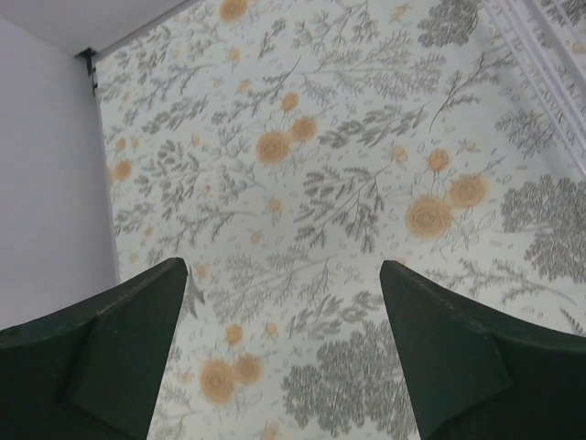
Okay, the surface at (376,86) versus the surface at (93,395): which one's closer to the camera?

That's the surface at (93,395).

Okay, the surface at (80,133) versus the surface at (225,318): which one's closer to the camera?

That's the surface at (225,318).

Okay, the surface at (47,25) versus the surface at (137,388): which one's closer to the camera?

That's the surface at (137,388).

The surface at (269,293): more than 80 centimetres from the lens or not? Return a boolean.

false

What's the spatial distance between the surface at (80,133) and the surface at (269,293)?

38.5 centimetres or so.

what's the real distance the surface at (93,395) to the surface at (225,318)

I'd say 32.7 centimetres.

